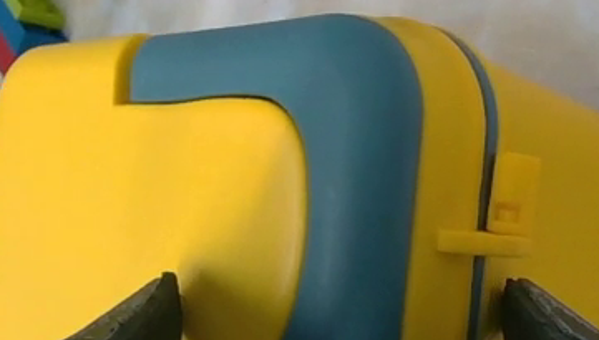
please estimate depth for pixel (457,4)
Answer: 29.0 cm
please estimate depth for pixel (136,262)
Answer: 16.1 cm
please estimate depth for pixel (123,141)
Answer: 16.8 cm
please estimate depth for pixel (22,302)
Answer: 19.6 cm
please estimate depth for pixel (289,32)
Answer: 13.6 cm
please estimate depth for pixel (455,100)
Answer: 12.8 cm
